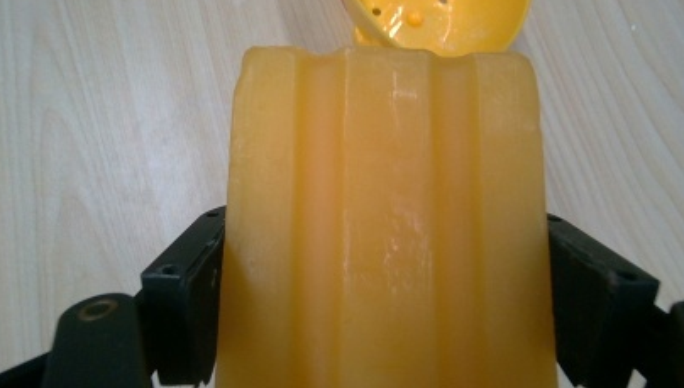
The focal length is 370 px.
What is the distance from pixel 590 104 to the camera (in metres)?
0.19

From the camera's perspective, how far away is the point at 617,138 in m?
0.19

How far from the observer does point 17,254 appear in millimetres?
160

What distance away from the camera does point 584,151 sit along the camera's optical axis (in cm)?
18.5

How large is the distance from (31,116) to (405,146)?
19.0 cm

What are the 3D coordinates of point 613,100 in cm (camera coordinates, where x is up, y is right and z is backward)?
(4.8, 14.1, -19.1)

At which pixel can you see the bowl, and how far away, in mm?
[442,21], 188 mm

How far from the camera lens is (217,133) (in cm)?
17.7

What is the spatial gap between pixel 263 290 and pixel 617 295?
0.06 metres

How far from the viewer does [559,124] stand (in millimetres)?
187

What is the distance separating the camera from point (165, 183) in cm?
17.0

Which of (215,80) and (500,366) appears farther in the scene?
(215,80)

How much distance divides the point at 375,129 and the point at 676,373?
6.3 centimetres

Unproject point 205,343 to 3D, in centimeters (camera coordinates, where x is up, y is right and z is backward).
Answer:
(-2.8, -2.6, -6.9)

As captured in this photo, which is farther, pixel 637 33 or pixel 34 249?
pixel 637 33

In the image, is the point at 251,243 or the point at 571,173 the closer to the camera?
the point at 251,243

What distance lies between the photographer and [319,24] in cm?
19.1
